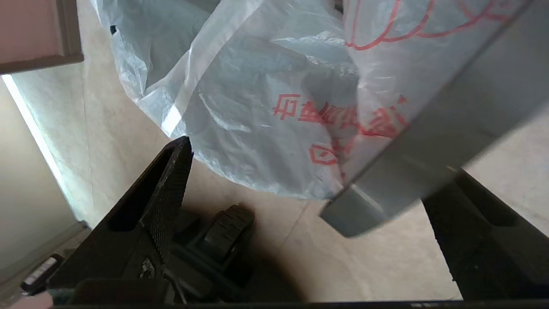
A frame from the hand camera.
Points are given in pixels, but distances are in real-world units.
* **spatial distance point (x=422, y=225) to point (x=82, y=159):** 93.6 centimeters.
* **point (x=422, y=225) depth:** 45.0 centimeters.
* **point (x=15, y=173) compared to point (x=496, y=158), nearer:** Point (x=496, y=158).
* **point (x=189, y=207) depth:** 70.4 centimeters.
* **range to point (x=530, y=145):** 33.9 centimeters.
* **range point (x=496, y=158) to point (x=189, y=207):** 62.6 centimeters.
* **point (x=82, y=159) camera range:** 85.7 centimeters.
